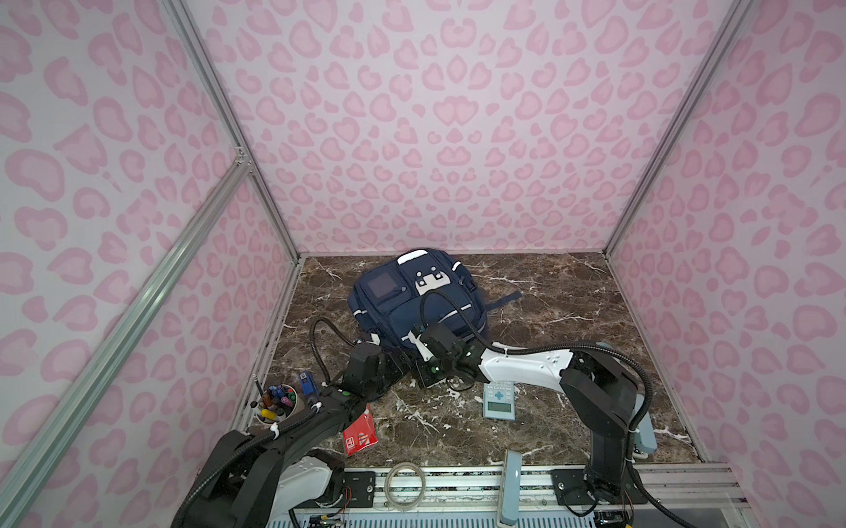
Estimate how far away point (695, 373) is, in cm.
88.7
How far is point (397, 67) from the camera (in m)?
0.813
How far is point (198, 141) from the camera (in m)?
0.789
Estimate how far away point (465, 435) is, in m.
0.823
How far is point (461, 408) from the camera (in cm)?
87.2
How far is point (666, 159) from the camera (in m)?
0.954
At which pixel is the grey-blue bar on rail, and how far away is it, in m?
(513, 459), 0.756 m
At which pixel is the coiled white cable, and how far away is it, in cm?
(410, 465), 76.6 cm
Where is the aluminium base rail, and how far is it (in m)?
(447, 488), 0.762 m
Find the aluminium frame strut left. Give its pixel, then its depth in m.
(156, 283), 0.639 m
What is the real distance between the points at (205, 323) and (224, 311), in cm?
7.3
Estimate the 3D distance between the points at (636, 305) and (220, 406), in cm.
130.0
